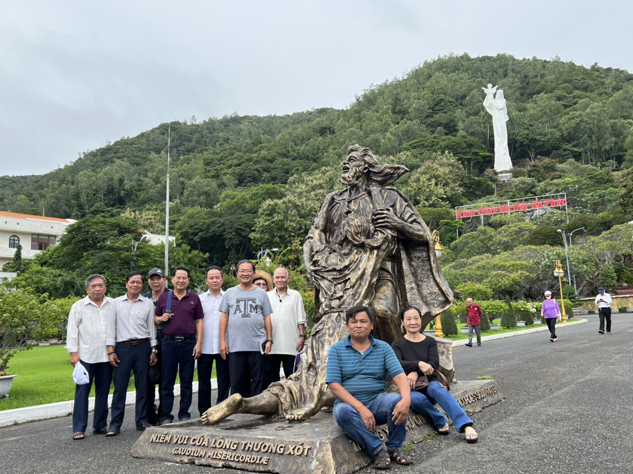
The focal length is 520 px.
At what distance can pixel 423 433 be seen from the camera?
14.3 feet

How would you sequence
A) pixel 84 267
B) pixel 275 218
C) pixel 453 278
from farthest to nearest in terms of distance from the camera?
pixel 275 218 > pixel 453 278 > pixel 84 267

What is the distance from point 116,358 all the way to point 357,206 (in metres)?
3.01

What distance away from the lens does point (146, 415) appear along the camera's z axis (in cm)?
541

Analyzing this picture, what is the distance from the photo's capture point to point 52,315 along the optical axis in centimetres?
939

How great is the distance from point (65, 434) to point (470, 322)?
11.9 metres

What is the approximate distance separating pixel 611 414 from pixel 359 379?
283cm

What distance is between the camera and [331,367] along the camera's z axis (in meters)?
3.77

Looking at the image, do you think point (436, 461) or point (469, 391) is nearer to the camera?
point (436, 461)

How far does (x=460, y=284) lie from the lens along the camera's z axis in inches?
1271

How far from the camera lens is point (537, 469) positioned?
11.3ft

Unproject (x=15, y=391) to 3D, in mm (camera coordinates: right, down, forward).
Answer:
(-4964, 2554, 8594)

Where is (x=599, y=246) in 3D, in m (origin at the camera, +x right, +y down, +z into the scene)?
(21.92, 0.75, 40.41)

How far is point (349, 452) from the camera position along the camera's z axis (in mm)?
3588

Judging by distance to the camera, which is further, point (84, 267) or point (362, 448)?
point (84, 267)

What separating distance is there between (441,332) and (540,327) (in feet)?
21.2

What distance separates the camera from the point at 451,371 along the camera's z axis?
543 centimetres

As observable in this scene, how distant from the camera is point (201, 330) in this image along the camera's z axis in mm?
5609

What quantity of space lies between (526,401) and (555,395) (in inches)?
20.0

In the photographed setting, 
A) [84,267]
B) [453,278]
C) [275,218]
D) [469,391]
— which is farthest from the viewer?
[275,218]

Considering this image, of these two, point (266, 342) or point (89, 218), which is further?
point (89, 218)

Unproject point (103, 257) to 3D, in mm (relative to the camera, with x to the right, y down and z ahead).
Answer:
(-10586, 1023, 25922)

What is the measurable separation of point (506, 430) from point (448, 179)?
205 feet
